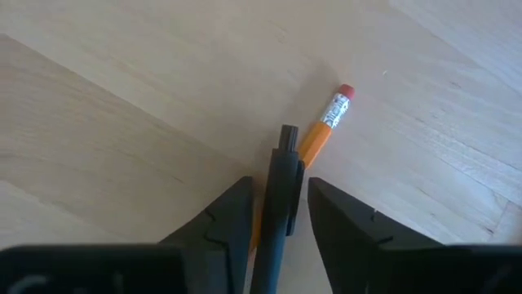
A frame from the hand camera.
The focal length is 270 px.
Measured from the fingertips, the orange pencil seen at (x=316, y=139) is 2.6cm away.
